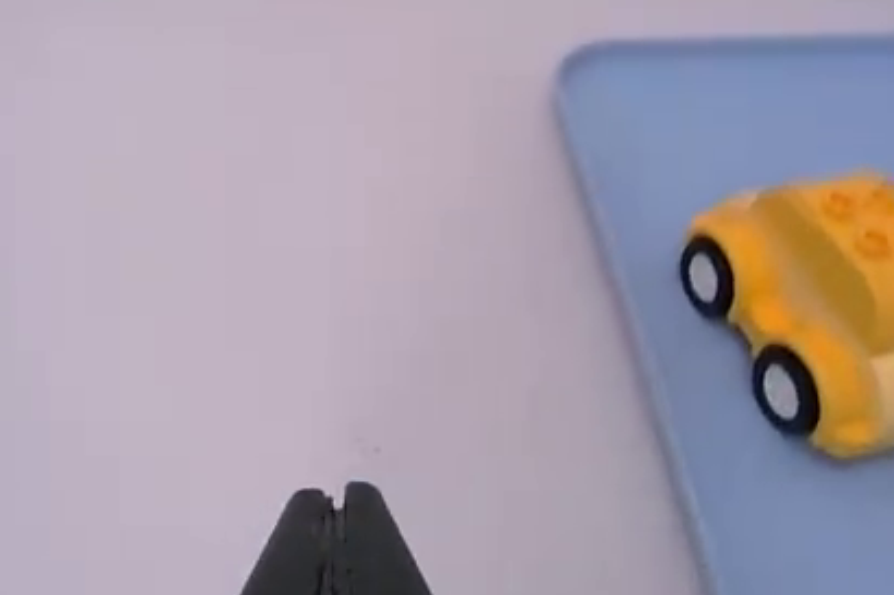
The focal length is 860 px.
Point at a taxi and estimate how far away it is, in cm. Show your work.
Location: (864, 301)
Edges: (805, 184), (868, 454)
Size in pixels = √((868 − 805)² + (454 − 184)²) = 277 px
Real size ≈ 8.4 cm
Depth = focal length × real size / size in pixels = 860 × 8.4 / 277 = 26.1 cm
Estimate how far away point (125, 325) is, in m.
0.32
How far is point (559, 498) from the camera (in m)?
0.27
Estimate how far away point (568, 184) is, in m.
0.36
